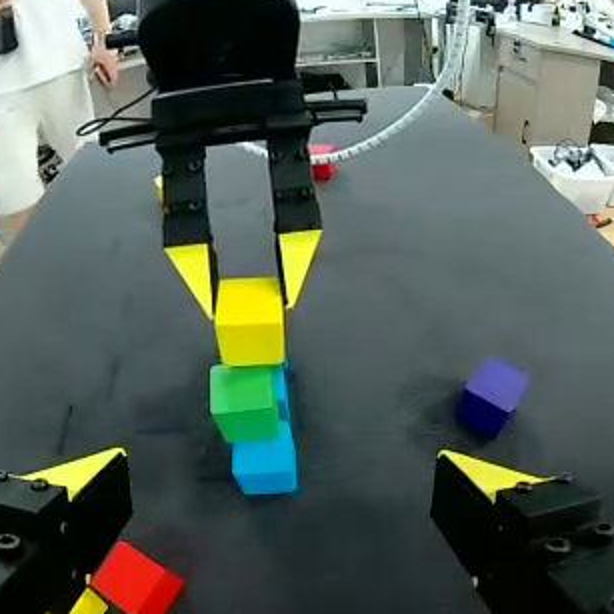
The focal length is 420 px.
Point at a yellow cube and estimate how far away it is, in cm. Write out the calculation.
Pixel: (249, 333)
Edge pixels: (250, 279), (250, 365)
Size in the image = 365 - 279 = 86 px
Real size ≈ 4.2 cm
Depth = focal length · real size / size in the image = 420 · 4.2 / 86 = 20.5 cm
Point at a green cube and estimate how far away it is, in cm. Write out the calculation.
Pixel: (245, 393)
Edge pixels: (246, 369), (246, 441)
Size in the image = 441 - 369 = 72 px
Real size ≈ 3.7 cm
Depth = focal length · real size / size in the image = 420 · 3.7 / 72 = 21.6 cm
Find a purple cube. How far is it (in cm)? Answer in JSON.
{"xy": [497, 385], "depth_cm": 21.5}
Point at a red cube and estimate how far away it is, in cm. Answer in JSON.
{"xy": [133, 583], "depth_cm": 16.2}
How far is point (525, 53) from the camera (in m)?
1.443
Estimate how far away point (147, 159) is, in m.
0.596
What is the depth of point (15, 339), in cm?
34.0
